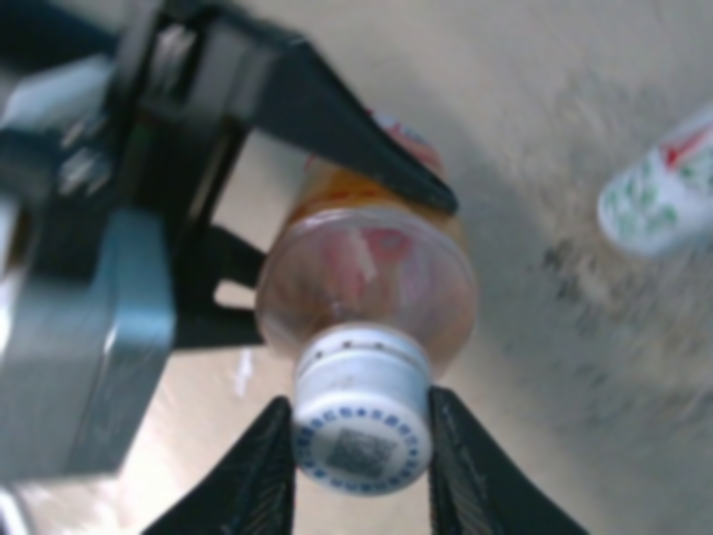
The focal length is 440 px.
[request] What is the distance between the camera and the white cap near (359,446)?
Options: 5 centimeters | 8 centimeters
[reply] 8 centimeters
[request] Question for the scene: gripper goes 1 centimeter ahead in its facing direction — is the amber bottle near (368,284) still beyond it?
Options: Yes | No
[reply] Yes
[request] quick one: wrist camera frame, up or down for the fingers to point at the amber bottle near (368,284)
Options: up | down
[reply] up
